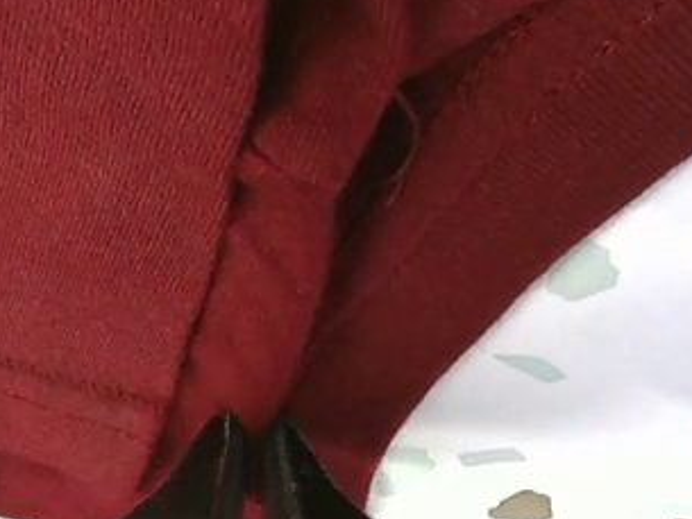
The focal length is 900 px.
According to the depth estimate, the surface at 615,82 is 9.2 cm from the camera.
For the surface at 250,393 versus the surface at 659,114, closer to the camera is the surface at 659,114.
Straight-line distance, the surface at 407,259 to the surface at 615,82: 3.4 cm.
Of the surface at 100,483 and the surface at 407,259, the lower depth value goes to the surface at 407,259.
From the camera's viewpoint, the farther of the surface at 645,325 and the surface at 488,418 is the surface at 488,418.
